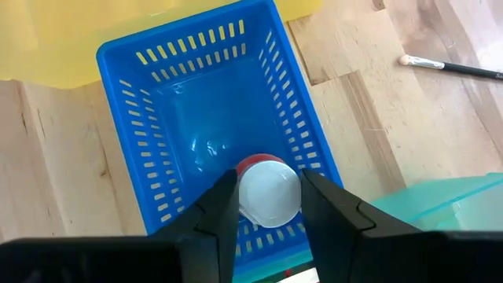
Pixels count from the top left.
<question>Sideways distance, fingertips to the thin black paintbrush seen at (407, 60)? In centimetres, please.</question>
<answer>12.3 right</answer>
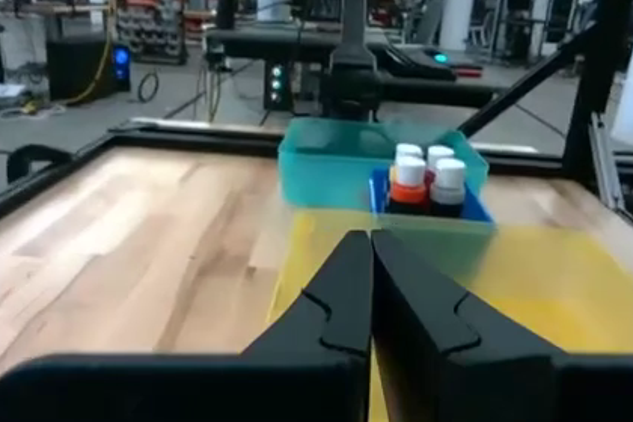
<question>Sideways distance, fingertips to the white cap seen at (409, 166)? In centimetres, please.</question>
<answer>6.7 right</answer>
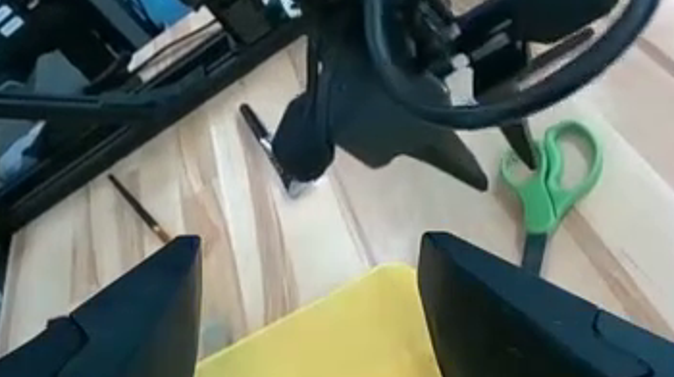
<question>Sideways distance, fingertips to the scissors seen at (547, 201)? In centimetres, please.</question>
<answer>15.0 right</answer>
